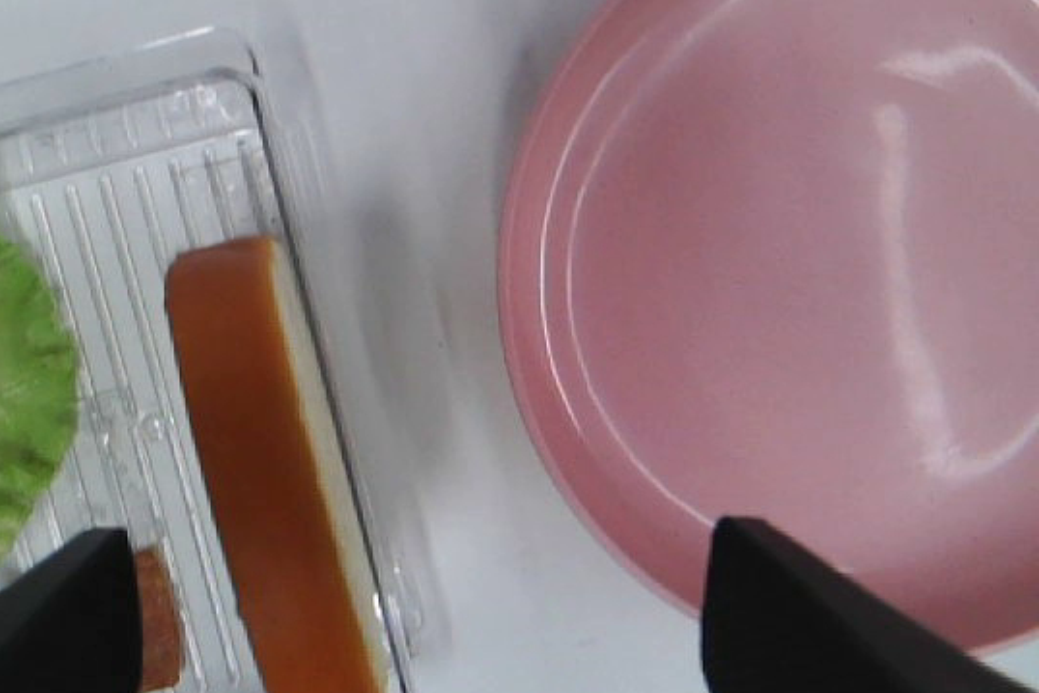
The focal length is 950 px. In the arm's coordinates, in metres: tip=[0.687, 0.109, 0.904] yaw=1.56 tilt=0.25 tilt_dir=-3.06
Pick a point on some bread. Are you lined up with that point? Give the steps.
Bread: at (277, 500)
Spot straight below the gripper: (419, 378)
Error right in the picture: about -0.023 m
Error up in the picture: about 0.000 m
Picture right, in the arm's axes = (cos(yaw), sin(yaw)) = (cos(1.56), sin(1.56)) = (0.011, 1.000)
Picture up, in the arm's axes = (-sin(yaw), cos(yaw)) = (-1.000, 0.011)
Move = error right * picture right + error up * picture up = -0.023 * (0.011, 1.000) + 0.000 * (-1.000, 0.011) = (0.000, -0.023) m
Target = tip + move = (0.687, 0.109) + (0.000, -0.023) = (0.687, 0.086) m
Distance to move = sqrt(0.000^2 + (-0.023)^2) = 0.023 m
Lined up (within 0.02 m)? 0.023 >= 0.02, so no
